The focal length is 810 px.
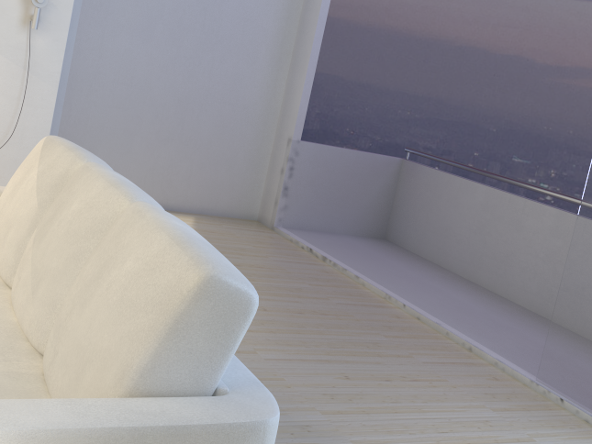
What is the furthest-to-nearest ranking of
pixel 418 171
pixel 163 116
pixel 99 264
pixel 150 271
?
1. pixel 418 171
2. pixel 163 116
3. pixel 99 264
4. pixel 150 271

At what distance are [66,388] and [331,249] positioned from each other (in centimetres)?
451

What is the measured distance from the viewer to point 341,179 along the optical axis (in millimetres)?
6971

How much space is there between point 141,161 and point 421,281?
2391 millimetres

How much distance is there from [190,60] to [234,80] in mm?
414

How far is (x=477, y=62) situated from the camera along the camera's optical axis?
9.35 meters

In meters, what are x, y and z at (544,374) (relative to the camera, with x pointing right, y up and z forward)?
(1.25, -0.77, 4.10)

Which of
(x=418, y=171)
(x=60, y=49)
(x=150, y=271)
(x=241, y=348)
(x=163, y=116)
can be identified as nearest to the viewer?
(x=150, y=271)

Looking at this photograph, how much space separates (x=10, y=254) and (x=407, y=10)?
7652 mm

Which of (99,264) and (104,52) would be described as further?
(104,52)

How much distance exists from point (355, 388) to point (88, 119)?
11.6 ft

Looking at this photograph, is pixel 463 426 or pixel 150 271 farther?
pixel 463 426

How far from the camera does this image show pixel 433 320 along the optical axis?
488cm

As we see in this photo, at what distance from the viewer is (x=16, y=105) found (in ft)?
13.6

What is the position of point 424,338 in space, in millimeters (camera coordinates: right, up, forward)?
(721, -654, 4589)

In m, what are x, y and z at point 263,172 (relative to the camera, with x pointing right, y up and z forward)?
(-0.28, 0.42, 6.99)

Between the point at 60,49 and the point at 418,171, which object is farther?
the point at 418,171

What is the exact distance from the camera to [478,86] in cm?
937

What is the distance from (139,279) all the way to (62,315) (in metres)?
0.38

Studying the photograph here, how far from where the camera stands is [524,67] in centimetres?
915

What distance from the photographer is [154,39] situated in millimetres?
6281

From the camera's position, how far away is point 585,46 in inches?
350

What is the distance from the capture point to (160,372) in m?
1.71
